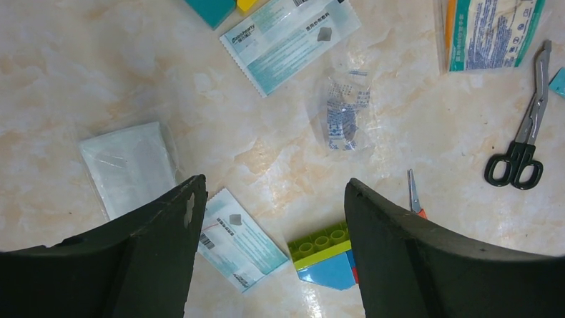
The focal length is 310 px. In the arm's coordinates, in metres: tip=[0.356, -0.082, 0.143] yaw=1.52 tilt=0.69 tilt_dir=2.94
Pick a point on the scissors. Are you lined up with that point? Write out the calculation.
Scissors: at (518, 160)
Spot straight below the gripper: (254, 141)
Error right in the image ≈ 0.269 m
Error up in the image ≈ -0.023 m
Image right, in the arm's axes = (cos(yaw), sin(yaw)) = (cos(1.52), sin(1.52)) = (0.051, 0.999)
Image up, in the arm's axes = (-sin(yaw), cos(yaw)) = (-0.999, 0.051)
Move = error right × image right + error up × image up = 0.269 × (0.051, 0.999) + (-0.023) × (-0.999, 0.051) = (0.037, 0.268) m
Goal = tip + move = (0.356, -0.082) + (0.037, 0.268) = (0.393, 0.186) m
Length of the move = √(0.037² + 0.268²) = 0.271 m
Lined up (within 0.02 m)? 0.271 ≥ 0.02, so no
